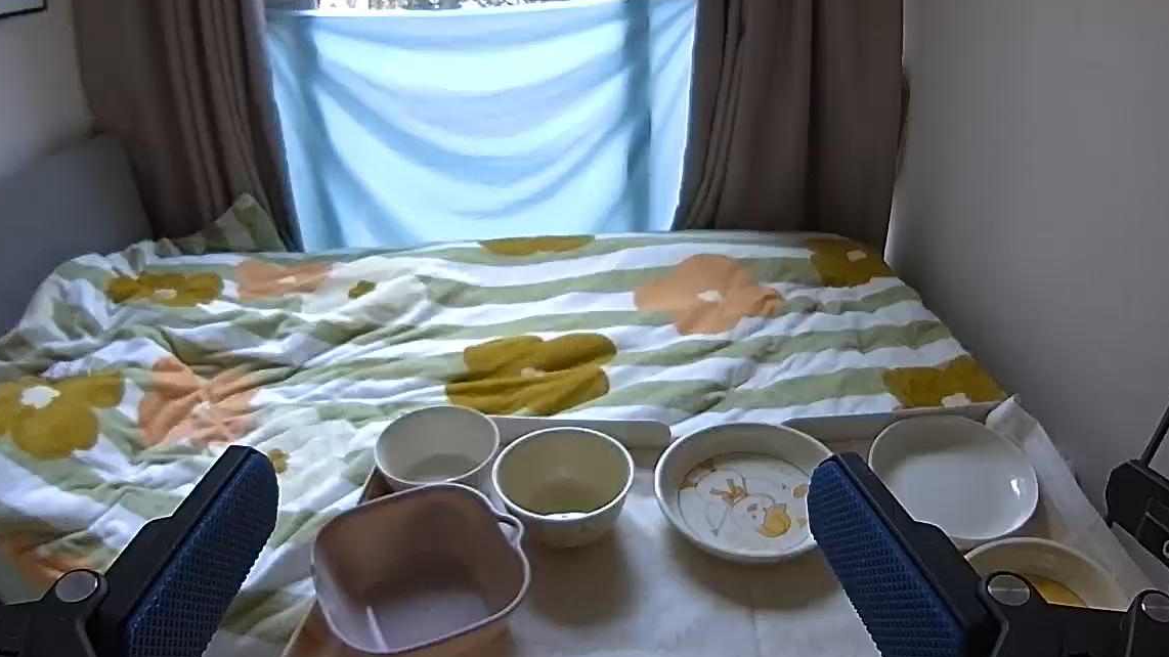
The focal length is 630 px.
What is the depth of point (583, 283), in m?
1.274
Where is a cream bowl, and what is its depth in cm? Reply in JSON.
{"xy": [564, 485], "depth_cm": 52.5}
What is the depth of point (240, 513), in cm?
9.7
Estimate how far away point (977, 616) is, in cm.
6.1
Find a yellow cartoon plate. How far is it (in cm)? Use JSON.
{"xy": [1048, 575], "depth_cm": 34.7}
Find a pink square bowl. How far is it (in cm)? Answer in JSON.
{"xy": [421, 582], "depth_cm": 45.0}
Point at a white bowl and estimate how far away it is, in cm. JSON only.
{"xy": [436, 449], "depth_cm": 56.7}
